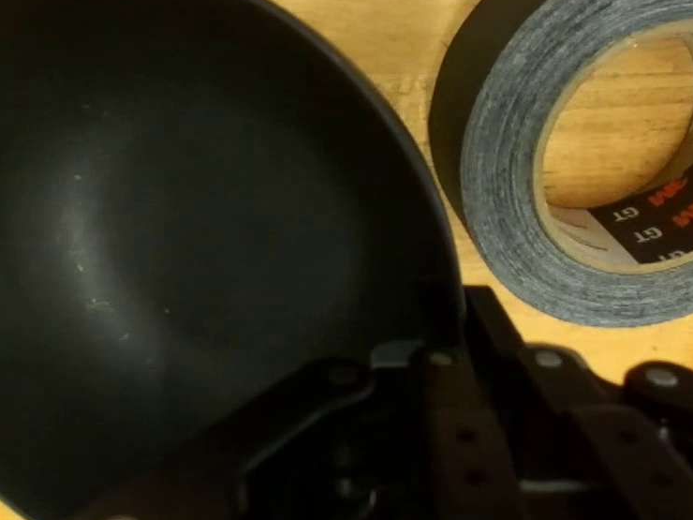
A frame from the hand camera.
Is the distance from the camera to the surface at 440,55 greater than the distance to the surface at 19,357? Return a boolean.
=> True
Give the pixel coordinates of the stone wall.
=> Stone wall not found.
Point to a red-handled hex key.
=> No red-handled hex key in view.
